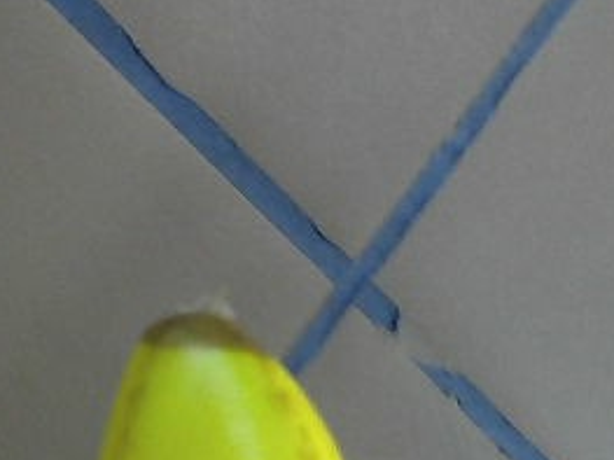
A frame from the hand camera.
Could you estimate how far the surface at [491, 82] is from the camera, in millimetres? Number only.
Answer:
382
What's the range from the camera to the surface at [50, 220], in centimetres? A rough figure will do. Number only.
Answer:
31
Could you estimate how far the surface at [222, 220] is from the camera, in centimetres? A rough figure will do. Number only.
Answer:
34
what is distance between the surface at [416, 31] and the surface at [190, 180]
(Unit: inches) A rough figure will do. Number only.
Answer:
4
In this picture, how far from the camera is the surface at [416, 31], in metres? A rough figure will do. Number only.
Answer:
0.36
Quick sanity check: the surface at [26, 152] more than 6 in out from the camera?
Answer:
yes
